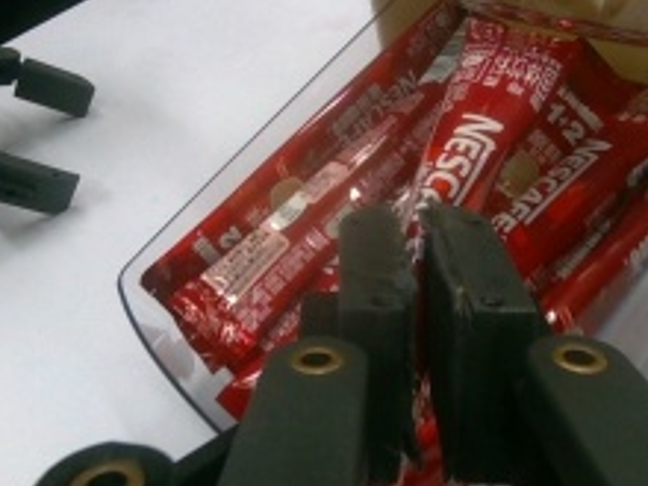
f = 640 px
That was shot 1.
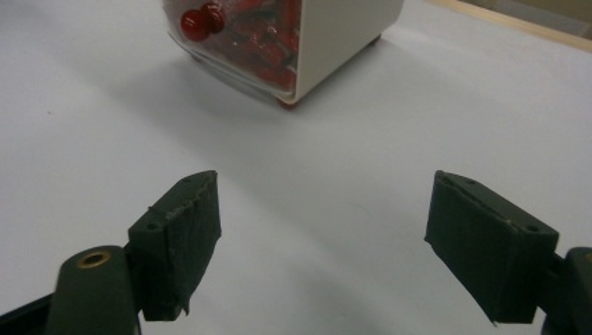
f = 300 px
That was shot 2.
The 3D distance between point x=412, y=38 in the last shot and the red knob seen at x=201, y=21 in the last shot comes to 21.3 centimeters.
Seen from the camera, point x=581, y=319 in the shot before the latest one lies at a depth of 14.2 centimeters.
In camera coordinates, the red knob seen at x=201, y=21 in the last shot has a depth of 17.3 centimeters.
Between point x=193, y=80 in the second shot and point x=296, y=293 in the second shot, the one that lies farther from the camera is point x=193, y=80 in the second shot.
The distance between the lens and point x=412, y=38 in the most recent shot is 29.7 centimeters.
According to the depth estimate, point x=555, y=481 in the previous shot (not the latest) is 6.6 centimeters from the camera.
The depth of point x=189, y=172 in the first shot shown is 32.1 centimeters.
